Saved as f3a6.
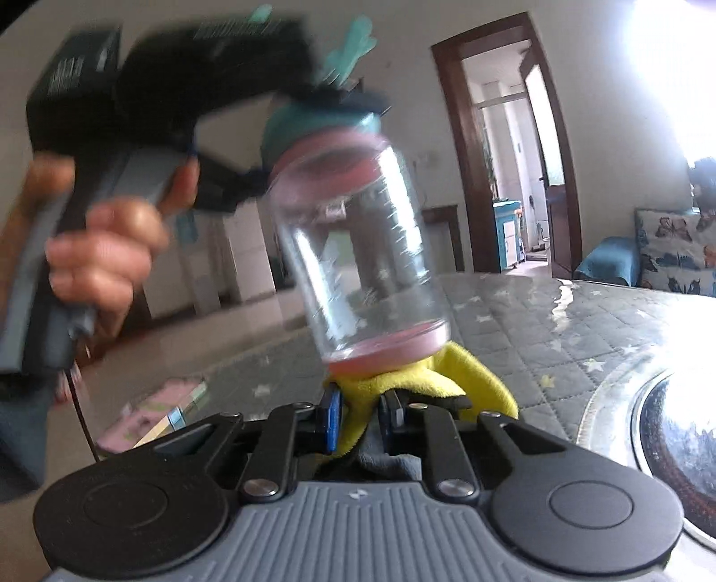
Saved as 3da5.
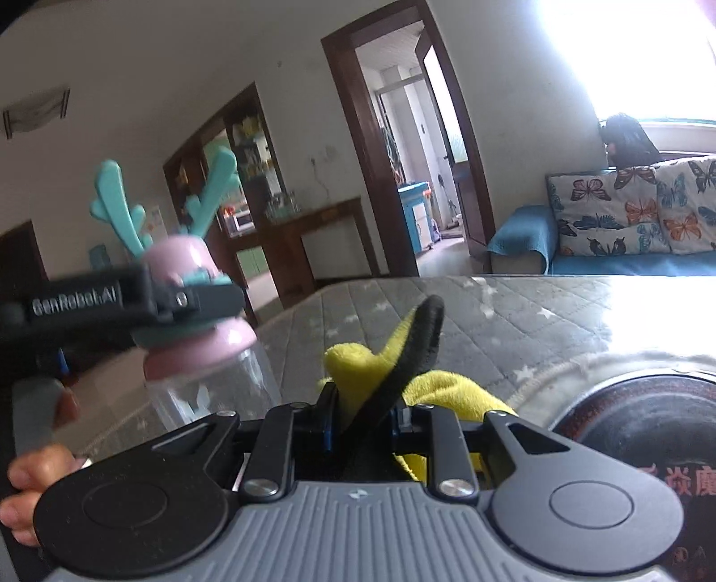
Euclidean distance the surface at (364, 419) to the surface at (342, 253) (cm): 268.0
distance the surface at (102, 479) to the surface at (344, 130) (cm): 259.8
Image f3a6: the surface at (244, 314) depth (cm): 354.1
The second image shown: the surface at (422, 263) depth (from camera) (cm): 303.9
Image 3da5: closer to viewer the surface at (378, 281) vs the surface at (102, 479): surface at (102, 479)
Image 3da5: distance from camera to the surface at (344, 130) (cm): 224.7
